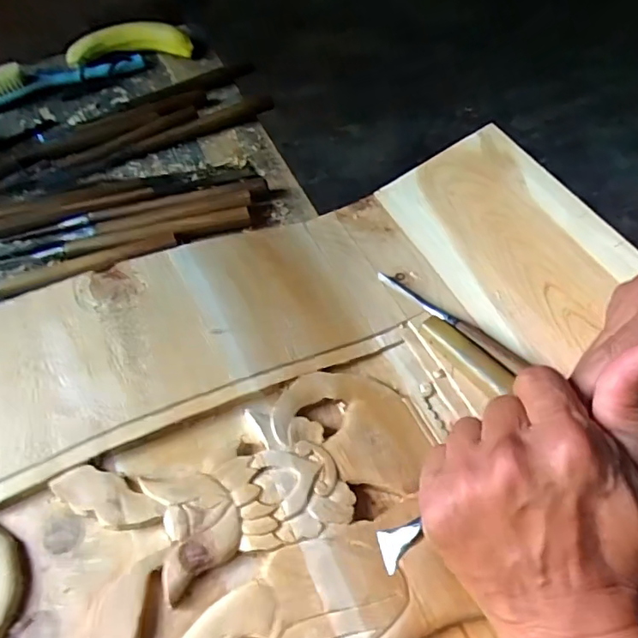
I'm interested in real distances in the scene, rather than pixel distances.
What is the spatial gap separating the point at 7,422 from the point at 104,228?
0.782 feet

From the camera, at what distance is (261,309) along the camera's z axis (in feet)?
1.268

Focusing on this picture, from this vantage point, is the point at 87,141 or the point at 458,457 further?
the point at 87,141

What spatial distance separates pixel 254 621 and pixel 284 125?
4.220 feet

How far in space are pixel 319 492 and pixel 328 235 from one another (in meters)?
0.227

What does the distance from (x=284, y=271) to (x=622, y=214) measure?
1.048 meters

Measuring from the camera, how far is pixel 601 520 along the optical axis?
215 millimetres

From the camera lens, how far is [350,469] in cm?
31.1

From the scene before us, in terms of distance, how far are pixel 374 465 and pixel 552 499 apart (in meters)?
0.119

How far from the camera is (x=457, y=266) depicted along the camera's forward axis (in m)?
0.418

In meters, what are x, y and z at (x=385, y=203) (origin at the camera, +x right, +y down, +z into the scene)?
(0.059, -0.102, 0.470)

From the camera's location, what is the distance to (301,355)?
14.13 inches

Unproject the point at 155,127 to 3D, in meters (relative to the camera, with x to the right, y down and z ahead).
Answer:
(-0.178, -0.209, 0.585)

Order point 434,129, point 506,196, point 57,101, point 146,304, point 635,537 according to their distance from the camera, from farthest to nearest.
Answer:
point 434,129
point 57,101
point 506,196
point 146,304
point 635,537

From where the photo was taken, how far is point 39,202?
1.755ft

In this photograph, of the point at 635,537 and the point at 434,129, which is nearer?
the point at 635,537

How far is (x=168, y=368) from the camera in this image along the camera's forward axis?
13.40 inches

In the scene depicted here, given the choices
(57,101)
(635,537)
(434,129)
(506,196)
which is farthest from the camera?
(434,129)

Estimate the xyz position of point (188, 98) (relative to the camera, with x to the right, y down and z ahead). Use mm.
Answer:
(-153, -258, 626)

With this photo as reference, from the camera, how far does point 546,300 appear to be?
1.261 ft

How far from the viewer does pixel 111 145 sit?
0.582 metres

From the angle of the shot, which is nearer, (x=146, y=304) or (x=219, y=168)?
(x=146, y=304)

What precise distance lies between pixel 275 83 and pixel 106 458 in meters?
1.369
